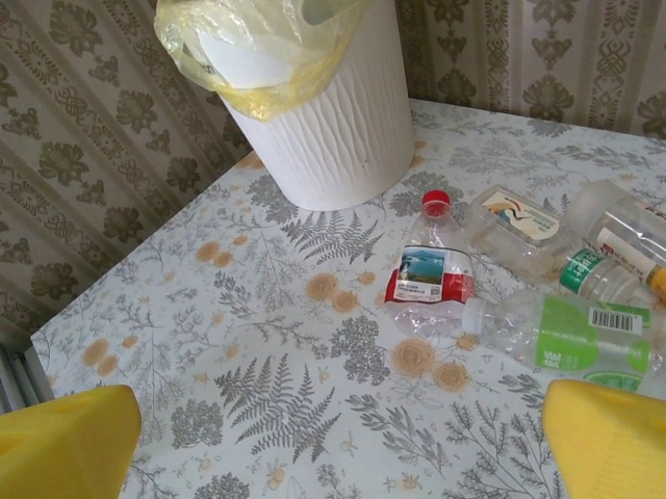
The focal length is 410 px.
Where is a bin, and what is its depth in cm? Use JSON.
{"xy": [324, 135], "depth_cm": 47.7}
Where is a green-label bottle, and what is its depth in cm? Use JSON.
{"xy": [562, 333], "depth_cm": 31.3}
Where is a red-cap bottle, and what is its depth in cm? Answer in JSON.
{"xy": [428, 277], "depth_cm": 41.5}
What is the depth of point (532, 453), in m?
0.32
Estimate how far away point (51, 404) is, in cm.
8.0
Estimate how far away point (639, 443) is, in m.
0.07
